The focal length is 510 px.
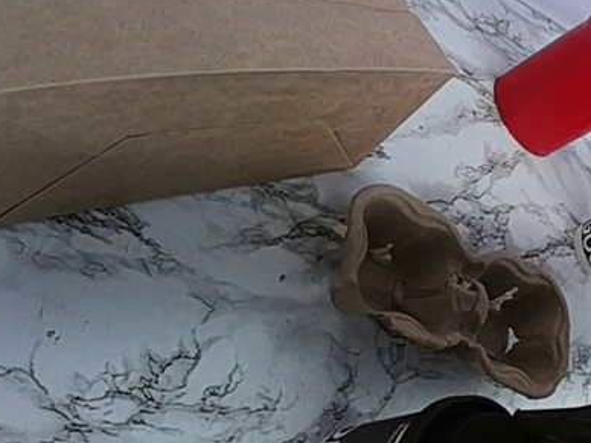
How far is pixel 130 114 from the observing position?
0.680 ft

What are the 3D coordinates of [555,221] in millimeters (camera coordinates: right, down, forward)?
(272, 0, 492)

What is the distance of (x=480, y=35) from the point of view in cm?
54.7

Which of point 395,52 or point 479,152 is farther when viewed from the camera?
point 479,152

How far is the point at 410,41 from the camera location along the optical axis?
28.2 centimetres

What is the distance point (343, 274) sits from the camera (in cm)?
29.1

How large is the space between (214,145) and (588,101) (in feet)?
1.21

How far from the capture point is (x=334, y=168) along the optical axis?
362 millimetres

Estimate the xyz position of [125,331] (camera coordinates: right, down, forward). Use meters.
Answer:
(-0.094, 0.059, 0.268)

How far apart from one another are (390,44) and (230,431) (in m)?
0.23

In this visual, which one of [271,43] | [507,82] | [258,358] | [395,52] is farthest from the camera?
[507,82]

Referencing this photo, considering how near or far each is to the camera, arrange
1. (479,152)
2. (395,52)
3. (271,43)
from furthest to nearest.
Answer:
(479,152)
(395,52)
(271,43)

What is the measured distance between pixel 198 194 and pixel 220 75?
0.399ft

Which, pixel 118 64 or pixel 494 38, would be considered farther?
pixel 494 38

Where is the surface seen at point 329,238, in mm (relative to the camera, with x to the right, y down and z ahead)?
(23, 11, 351)

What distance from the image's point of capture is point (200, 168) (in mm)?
284

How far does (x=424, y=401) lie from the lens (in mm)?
341

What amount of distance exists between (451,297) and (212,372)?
163 millimetres

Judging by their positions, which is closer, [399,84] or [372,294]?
[399,84]

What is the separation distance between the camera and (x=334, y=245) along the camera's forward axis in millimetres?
350

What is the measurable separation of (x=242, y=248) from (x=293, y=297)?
0.144ft

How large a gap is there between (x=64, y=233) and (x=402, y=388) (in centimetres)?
23.9

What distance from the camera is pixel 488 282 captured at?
37.6 centimetres
